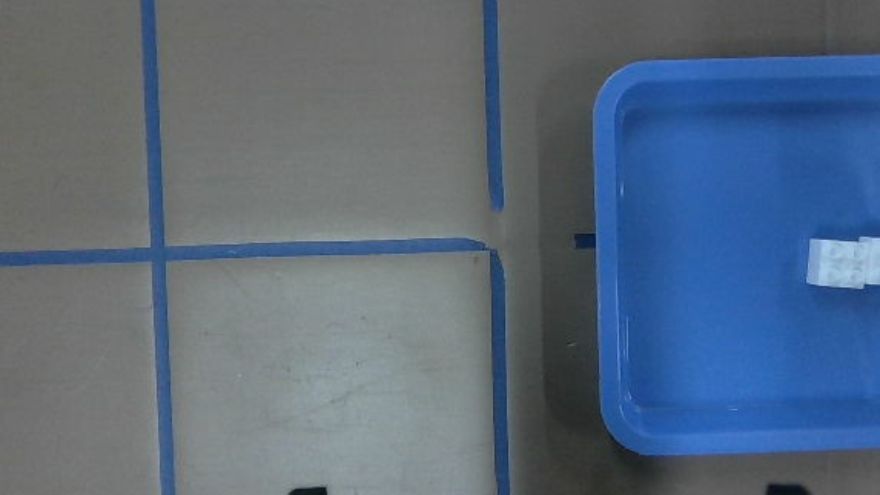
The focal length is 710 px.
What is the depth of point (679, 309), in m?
0.510
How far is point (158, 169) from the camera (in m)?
0.505
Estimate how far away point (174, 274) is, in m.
0.507
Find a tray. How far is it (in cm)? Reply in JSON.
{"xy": [691, 328], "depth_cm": 51.0}
